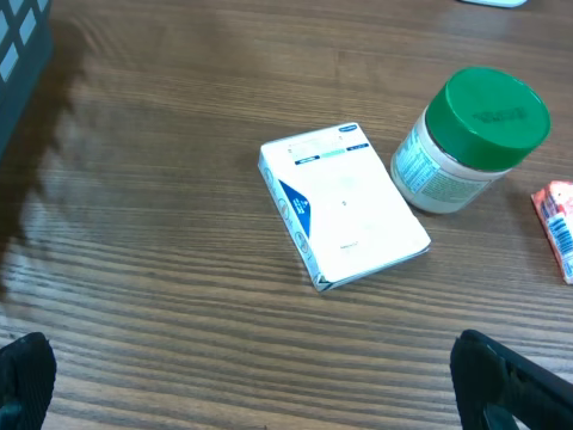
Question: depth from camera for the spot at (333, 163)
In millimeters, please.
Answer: ~279 mm

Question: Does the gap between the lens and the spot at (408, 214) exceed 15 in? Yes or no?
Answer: no

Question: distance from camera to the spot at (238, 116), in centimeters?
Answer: ~32 cm

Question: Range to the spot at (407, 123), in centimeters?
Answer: ~35 cm

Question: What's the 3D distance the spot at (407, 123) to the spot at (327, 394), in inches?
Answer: ~9 in

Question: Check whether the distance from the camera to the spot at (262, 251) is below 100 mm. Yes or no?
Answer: no

